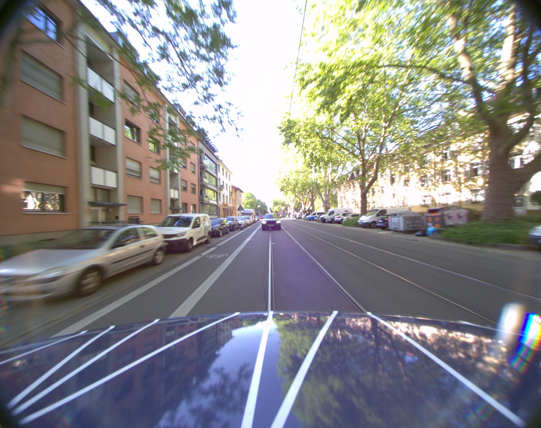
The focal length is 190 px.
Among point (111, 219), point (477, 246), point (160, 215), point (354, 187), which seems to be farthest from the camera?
point (354, 187)

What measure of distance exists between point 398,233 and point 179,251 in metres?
14.5

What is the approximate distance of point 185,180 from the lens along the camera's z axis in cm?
2393

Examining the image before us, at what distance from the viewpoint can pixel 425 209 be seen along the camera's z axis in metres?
27.9

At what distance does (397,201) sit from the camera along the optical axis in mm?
33668

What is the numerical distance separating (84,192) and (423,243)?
19103 millimetres

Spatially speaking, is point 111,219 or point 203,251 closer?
point 203,251

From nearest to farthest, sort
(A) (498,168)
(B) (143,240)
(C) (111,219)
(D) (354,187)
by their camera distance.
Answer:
1. (B) (143,240)
2. (A) (498,168)
3. (C) (111,219)
4. (D) (354,187)

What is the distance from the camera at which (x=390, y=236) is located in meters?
13.3

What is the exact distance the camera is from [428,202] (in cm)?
2980

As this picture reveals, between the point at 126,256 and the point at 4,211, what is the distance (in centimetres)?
748

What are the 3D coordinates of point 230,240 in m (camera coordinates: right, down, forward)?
(-2.91, 1.72, 13.52)

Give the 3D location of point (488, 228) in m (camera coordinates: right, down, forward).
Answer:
(10.06, 0.59, 8.80)

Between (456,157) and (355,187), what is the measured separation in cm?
2704

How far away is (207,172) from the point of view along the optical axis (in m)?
32.9

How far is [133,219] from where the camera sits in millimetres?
14784

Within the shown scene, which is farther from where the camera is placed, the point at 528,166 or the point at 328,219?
the point at 328,219

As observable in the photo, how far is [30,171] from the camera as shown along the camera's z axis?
8.48 metres

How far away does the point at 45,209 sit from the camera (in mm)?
9392

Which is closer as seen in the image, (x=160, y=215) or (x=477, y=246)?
(x=477, y=246)

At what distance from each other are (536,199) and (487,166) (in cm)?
1033

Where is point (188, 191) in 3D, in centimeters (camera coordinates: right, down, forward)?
(-1084, -327, 2491)

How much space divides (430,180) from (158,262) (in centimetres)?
3371
